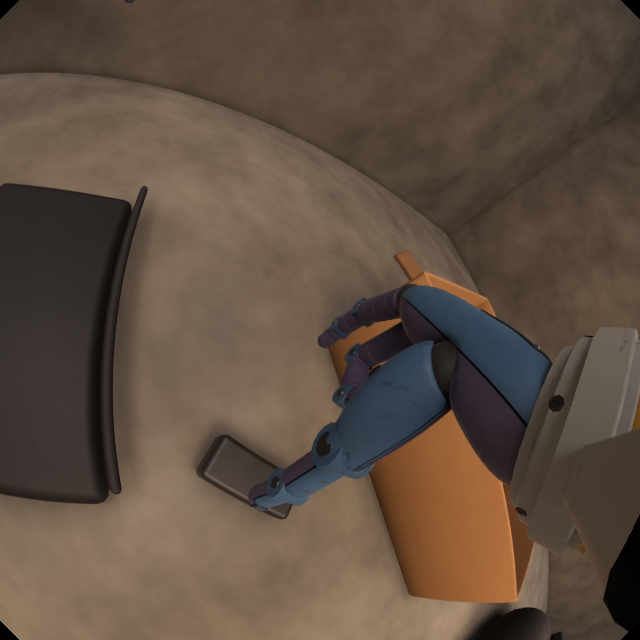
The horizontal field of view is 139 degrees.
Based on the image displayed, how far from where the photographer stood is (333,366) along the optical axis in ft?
1.52

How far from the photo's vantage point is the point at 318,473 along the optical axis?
9.9 cm

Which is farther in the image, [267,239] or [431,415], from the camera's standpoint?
[267,239]

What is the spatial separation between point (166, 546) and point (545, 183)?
2.62 metres

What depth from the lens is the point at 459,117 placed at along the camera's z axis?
36.43 inches

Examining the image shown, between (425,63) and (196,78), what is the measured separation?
2.854ft

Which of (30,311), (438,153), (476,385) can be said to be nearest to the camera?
(476,385)

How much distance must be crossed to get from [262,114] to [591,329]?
7.664 feet

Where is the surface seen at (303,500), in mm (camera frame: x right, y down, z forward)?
(-8, 90, 110)

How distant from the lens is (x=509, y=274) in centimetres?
166.2

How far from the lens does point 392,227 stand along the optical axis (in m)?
1.06

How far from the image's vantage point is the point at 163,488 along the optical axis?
21.1 cm

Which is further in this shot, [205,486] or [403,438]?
[205,486]

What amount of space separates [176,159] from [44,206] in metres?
0.32

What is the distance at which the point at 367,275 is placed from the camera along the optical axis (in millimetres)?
697

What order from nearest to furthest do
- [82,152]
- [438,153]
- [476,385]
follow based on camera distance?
[476,385], [82,152], [438,153]

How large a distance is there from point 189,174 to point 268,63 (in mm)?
584

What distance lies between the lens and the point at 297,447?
1.127ft

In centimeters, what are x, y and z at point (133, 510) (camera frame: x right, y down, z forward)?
(-19.5, 19.9, 17.6)

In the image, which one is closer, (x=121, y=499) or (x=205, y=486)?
(x=121, y=499)

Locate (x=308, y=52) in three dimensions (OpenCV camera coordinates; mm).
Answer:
(-39, -907, 568)

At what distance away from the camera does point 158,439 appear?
0.23 meters
